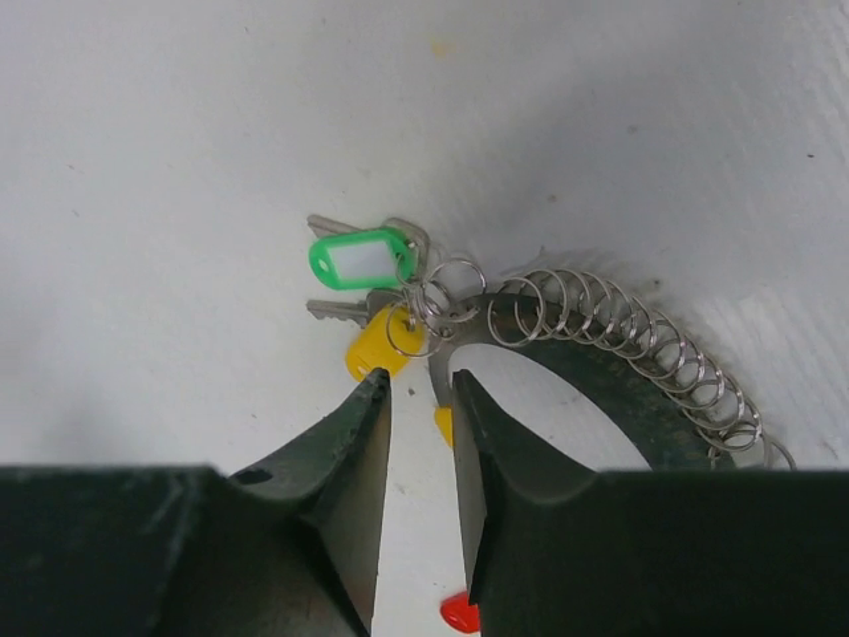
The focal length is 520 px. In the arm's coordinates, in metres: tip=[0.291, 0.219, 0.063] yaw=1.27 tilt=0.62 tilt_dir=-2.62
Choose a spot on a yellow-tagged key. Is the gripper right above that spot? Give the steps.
Yellow-tagged key: at (384, 345)
Going straight down, the gripper lands at: (480, 322)
Gap right in the picture ≈ -0.040 m
Gap up in the picture ≈ -0.021 m
Picture right, in the arm's axes = (cos(yaw), sin(yaw)) = (cos(1.27), sin(1.27)) = (0.296, 0.955)
Picture up, in the arm's axes = (-sin(yaw), cos(yaw)) = (-0.955, 0.296)
Move = gap right × picture right + gap up × picture up = -0.040 × (0.296, 0.955) + (-0.021) × (-0.955, 0.296) = (0.008, -0.044) m
New position = tip + move = (0.291, 0.219) + (0.008, -0.044) = (0.299, 0.175) m
Distance to move = √(0.008² + (-0.044)²) = 0.045 m
Lined up (within 0.02 m)? 0.045 ≥ 0.02, so no
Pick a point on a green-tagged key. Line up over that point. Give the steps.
Green-tagged key: at (360, 258)
Going straight down, the gripper lands at: (480, 322)
Gap right in the picture ≈ -0.051 m
Gap up in the picture ≈ 0.015 m
Picture right, in the arm's axes = (cos(yaw), sin(yaw)) = (cos(1.27), sin(1.27)) = (0.296, 0.955)
Picture up, in the arm's axes = (-sin(yaw), cos(yaw)) = (-0.955, 0.296)
Move = gap right × picture right + gap up × picture up = -0.051 × (0.296, 0.955) + 0.015 × (-0.955, 0.296) = (-0.029, -0.044) m
New position = tip + move = (0.291, 0.219) + (-0.029, -0.044) = (0.262, 0.175) m
Distance to move = √((-0.029)² + (-0.044)²) = 0.053 m
Lined up to begin with (within 0.02 m)? 0.053 ≥ 0.02, so no
